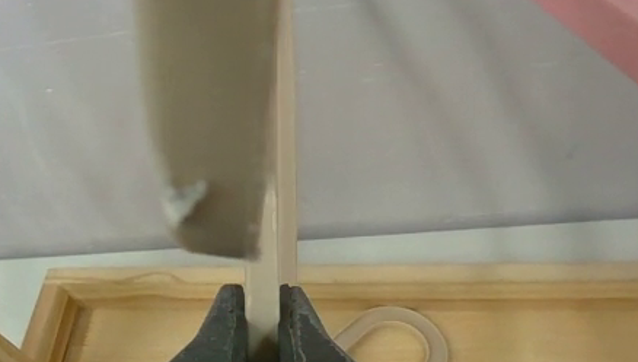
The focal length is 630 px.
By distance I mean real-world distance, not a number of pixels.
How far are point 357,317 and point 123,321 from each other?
0.667 feet

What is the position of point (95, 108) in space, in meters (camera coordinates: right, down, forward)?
(-0.163, -0.052, 0.452)

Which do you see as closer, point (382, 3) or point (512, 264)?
point (382, 3)

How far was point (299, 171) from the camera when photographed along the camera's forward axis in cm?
50.6

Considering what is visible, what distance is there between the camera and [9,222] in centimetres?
56.1

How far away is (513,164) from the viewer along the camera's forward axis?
1.643ft

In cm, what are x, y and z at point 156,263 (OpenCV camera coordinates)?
(-15.1, 7.6, 57.2)

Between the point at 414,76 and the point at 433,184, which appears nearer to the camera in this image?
the point at 414,76

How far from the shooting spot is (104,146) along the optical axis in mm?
483

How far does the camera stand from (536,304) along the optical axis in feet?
1.62

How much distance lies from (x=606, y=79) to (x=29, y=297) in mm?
510

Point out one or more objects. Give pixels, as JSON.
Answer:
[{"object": "beige hanger", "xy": [211, 48]}]

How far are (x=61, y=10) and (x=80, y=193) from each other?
0.614 ft

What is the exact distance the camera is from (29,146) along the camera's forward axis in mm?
483

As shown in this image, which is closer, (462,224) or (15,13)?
(15,13)

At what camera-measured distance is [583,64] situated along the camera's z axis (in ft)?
1.40

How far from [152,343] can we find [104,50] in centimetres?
24.6

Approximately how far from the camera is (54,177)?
0.51m
